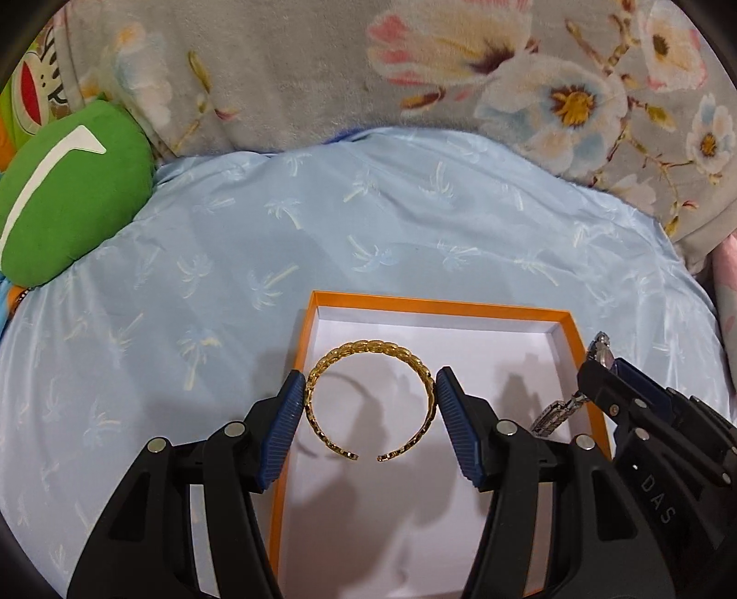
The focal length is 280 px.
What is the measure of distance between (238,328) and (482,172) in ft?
0.978

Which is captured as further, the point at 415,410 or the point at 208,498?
the point at 415,410

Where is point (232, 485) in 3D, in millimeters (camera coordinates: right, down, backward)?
(-33, 46, -53)

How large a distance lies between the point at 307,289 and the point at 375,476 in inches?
5.88

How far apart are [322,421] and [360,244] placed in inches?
6.34

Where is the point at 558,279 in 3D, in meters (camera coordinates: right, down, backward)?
(0.201, -0.021, -0.252)

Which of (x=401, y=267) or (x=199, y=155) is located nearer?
(x=401, y=267)

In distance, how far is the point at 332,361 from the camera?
0.133 m

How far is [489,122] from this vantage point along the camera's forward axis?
290 millimetres

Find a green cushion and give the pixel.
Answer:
[65,194]

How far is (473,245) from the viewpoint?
26.7 cm

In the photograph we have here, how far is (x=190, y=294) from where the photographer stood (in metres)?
0.213

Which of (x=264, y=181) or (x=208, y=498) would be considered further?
(x=264, y=181)

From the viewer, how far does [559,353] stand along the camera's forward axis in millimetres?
197

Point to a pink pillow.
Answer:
(728, 277)

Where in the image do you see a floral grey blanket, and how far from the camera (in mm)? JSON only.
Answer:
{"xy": [415, 69], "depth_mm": 244}

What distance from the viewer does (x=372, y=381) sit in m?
0.183

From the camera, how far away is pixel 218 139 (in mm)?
327

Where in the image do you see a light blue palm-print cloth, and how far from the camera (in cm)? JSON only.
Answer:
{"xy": [323, 231], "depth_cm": 26.3}

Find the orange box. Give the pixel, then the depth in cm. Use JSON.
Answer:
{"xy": [438, 308], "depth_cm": 19.6}

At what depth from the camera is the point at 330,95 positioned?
285 mm

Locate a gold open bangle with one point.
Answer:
[364, 348]

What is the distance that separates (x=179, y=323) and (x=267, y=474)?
0.606ft
